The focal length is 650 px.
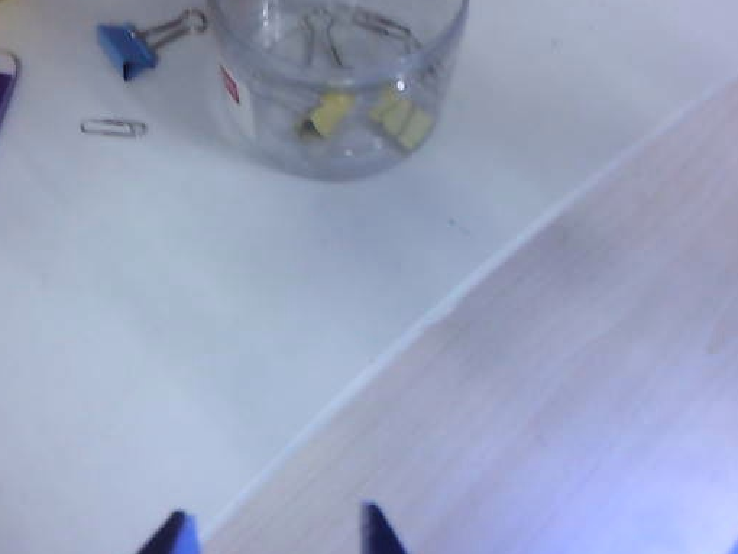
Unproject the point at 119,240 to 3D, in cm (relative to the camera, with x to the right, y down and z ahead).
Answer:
(-10.1, -1.5, 26.2)

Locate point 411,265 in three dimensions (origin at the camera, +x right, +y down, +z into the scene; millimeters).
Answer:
(17, -5, 268)

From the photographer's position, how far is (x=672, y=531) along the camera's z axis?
0.961 ft

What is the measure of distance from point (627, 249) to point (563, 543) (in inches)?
5.88

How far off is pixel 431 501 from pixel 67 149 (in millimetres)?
219

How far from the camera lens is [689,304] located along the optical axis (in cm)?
33.6

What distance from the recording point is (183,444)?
234 millimetres

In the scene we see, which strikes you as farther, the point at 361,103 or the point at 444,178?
the point at 444,178

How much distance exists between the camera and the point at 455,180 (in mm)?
285

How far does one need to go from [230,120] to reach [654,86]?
197 millimetres

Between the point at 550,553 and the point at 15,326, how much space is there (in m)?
0.236

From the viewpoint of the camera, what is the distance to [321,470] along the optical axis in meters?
0.292

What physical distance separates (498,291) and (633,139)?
3.66 inches

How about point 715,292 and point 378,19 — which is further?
point 715,292

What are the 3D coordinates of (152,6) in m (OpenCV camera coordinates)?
(-0.104, -0.130, 0.309)

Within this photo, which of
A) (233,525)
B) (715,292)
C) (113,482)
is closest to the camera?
(113,482)

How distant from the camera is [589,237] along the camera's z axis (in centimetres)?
34.7

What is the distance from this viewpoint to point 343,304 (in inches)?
10.21

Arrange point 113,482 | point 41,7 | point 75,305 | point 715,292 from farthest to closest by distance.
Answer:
1. point 715,292
2. point 41,7
3. point 75,305
4. point 113,482

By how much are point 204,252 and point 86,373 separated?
64mm

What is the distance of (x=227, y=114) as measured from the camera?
289mm

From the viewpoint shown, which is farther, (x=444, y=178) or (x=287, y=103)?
(x=444, y=178)

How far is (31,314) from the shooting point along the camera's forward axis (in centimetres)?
24.8
